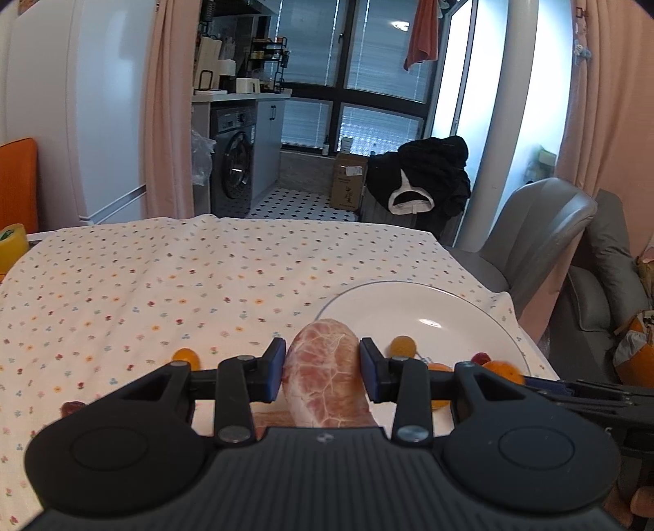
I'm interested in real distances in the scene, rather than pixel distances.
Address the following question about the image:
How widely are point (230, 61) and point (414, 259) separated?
6.624 feet

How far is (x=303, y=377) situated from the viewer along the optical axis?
120 millimetres

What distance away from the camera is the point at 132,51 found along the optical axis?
0.658 metres

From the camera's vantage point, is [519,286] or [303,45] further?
[303,45]

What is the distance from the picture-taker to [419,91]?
220.8 cm

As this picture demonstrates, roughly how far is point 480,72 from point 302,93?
165.3cm

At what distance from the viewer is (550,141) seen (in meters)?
0.929

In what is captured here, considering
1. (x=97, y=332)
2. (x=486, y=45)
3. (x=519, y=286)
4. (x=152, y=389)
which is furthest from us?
(x=486, y=45)

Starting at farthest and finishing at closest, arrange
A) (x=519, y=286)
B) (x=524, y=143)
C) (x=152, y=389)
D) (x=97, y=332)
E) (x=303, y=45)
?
(x=303, y=45) → (x=524, y=143) → (x=519, y=286) → (x=97, y=332) → (x=152, y=389)

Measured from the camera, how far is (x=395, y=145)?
2552 millimetres

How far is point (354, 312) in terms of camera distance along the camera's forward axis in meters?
0.288

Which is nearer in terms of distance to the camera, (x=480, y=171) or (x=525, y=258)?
(x=525, y=258)

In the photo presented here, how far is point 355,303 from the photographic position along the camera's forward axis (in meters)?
0.292

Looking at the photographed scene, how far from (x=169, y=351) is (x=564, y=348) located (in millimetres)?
1329

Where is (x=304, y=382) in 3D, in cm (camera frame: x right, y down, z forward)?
(-0.8, 4.4, 11.8)

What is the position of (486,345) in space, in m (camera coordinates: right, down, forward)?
(0.166, 0.075, 0.276)

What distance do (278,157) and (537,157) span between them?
2.128 meters

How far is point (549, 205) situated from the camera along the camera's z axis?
33.52 inches

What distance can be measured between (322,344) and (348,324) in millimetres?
145

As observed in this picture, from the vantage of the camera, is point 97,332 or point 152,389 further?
point 97,332

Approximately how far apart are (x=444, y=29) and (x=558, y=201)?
73.64 inches

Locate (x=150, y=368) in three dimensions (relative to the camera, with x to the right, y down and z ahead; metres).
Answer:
(-0.152, 0.083, 0.225)

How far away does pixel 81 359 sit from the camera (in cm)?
20.9
